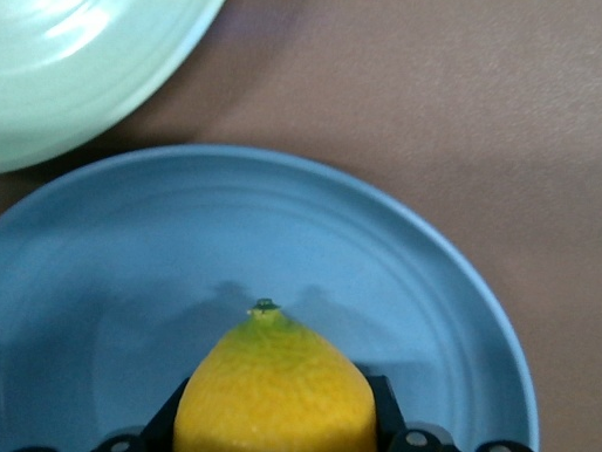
- What distance is point (351, 45) from the camera at? Tell me briefly.
- 13.8 cm from the camera.
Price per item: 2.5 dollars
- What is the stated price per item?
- The stated price is 2.5 dollars per item.
- If you stretched a string from point (316, 49) straight to the yellow lemon located at (274, 415), how long would it be? Tell me briefly.
- Close to 10.4 cm.
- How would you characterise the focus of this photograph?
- Somewhat soft and slightly blurry.
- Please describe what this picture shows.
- A yellow lemon with a green tip is positioned between black gripper fingers over a blue plate, with part of a pale green plate visible on a brown surface.
- The yellow lemon located at (274, 415) — depth? Tell me briefly.
- Somewhere near 10.6 cm.
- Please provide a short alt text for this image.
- A lemon is held by a black gripper above a blue plate.
- Depth to point (74, 64), please. Tell me briefly.
- 13.4 cm, roughly.
